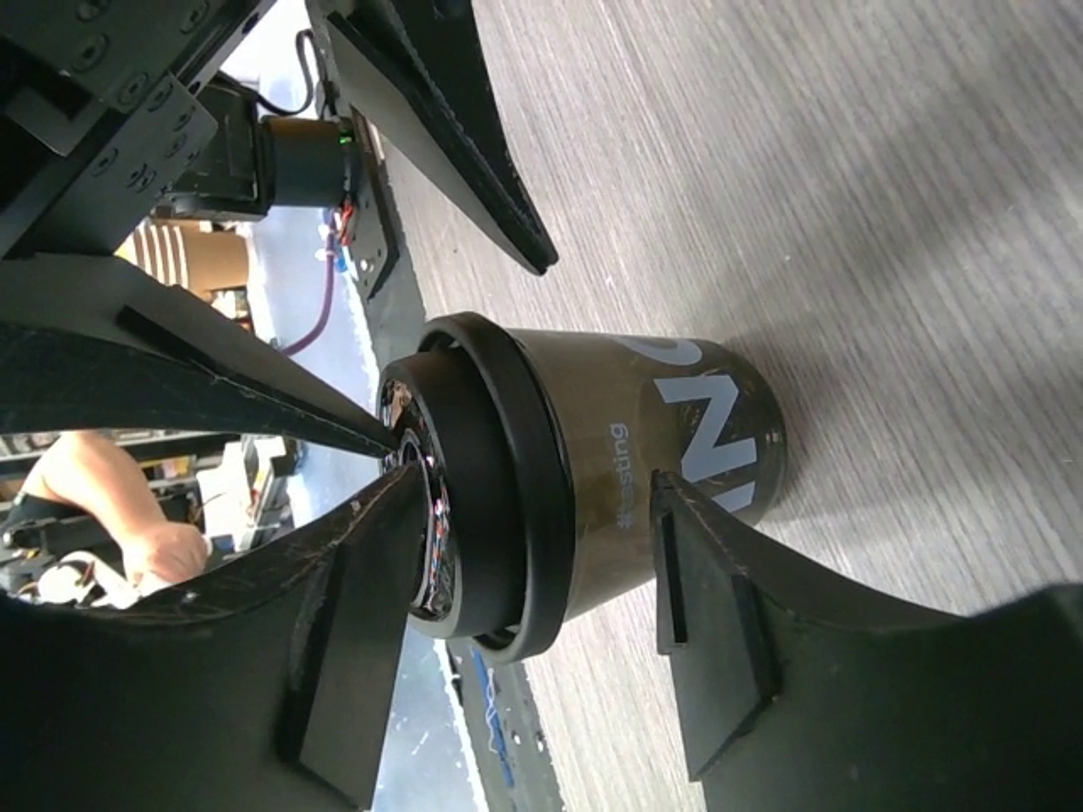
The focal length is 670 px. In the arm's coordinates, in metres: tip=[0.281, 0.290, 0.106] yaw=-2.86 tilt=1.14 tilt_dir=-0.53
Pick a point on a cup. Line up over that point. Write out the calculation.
Cup: at (538, 430)
Going straight down, the gripper lands at: (531, 485)
Error right in the picture ~ 0.006 m
Error up in the picture ~ 0.014 m
Picture right, in the arm's axes = (cos(yaw), sin(yaw)) = (cos(-2.86), sin(-2.86)) = (-0.961, -0.278)
Picture up, in the arm's axes = (-sin(yaw), cos(yaw)) = (0.278, -0.961)
Move = error right * picture right + error up * picture up = 0.006 * (-0.961, -0.278) + 0.014 * (0.278, -0.961) = (-0.002, -0.015) m
New position = tip + move = (0.281, 0.290) + (-0.002, -0.015) = (0.279, 0.275) m
Length of the move = sqrt((-0.002)**2 + (-0.015)**2) = 0.015 m
Lined up already (within 0.02 m)? 0.015 < 0.02, so yes
